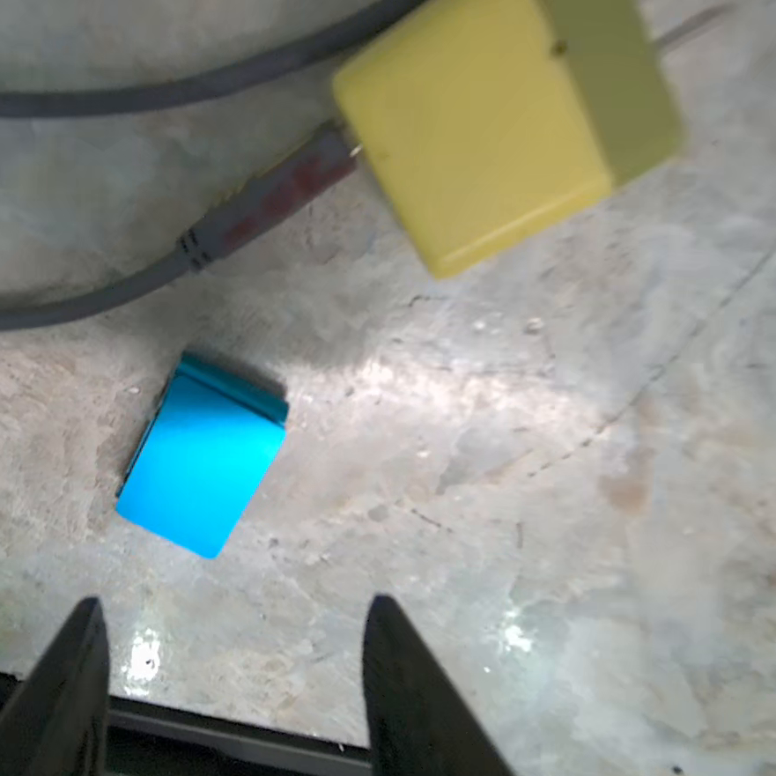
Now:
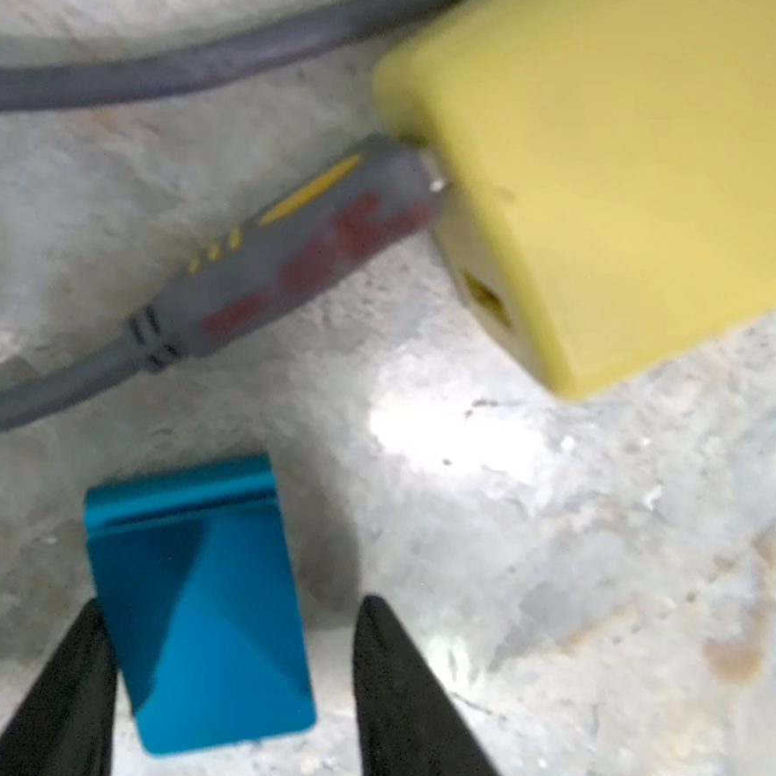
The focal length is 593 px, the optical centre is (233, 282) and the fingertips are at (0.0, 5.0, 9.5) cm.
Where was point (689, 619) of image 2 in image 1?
[586, 460]
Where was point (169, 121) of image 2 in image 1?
[203, 116]
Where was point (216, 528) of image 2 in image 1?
[237, 384]
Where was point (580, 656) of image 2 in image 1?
[503, 485]
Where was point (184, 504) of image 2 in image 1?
[218, 368]
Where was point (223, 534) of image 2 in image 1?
[241, 388]
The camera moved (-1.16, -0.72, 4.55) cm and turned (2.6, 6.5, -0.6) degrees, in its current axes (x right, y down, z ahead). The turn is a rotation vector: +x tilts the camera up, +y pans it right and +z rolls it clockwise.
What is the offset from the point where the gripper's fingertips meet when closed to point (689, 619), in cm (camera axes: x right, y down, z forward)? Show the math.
Same point in image 1: (586, 460)
Lens distortion: small
With the camera's turn undone = (586, 460) rotated by (-2.6, -6.5, 0.6) degrees = (503, 482)
Parallax in x = 503 - 689 = -186 px
Pixels from centre = 503 - 233 = 270 px
Depth = (focal length * move right - pixels from centre * move ahead) / parallax = (593 * (-1.16) - 270 * 4.55) / (-186) = (-687.88 - 1228.5) / (-186) = -1916.38 / (-186) = 10.3 cm
Right of the camera ~ 8.0 cm
Down from the camera ~ 5.5 cm
From the fingertips = (right, down, depth) - fingertips = (8.0, 5.5, 10.3) - (0.0, 5.0, 9.5) = (8.0, 0.5, 0.8) cm
Is that point where the fingertips would close? no
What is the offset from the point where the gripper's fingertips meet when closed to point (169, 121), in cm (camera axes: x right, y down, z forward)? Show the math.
Same point in image 1: (203, 116)
Lens distortion: small
With the camera's turn undone = (203, 116) rotated by (-2.6, -6.5, 0.6) degrees = (137, 142)
Parallax in x = 137 - 169 = -32 px
Pixels from centre = 137 - 233 = -96 px
Depth = (focal length * move right - pixels from centre * move ahead) / parallax = (593 * (-1.16) - (-96) * 4.55) / (-32) = (-687.88 - (-436.8)) / (-32) = -251.08 / (-32) = 7.8 cm
Right of the camera = (x - centre x) * depth / focal length = (169 - 233) * 7.8 / 593 = -0.8 cm
Down from the camera = (y - centre y) * depth / focal length = (121 - 282) * 7.8 / 593 = -2.1 cm
From the fingertips = (right, down, depth) - fingertips = (-0.8, -2.1, 7.8) - (0.0, 5.0, 9.5) = (-0.8, -7.1, -1.7) cm
Is that point where the fingertips would close? no
